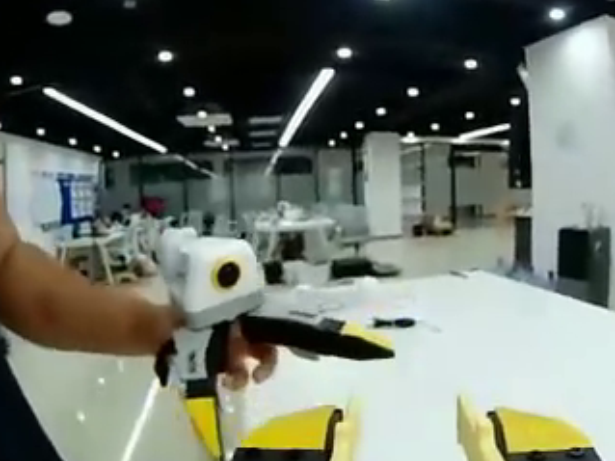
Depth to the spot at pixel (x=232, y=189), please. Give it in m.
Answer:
5.97 m
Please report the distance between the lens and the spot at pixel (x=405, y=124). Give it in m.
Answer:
5.22 m
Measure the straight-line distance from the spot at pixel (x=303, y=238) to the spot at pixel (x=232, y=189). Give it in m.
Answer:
1.29 m
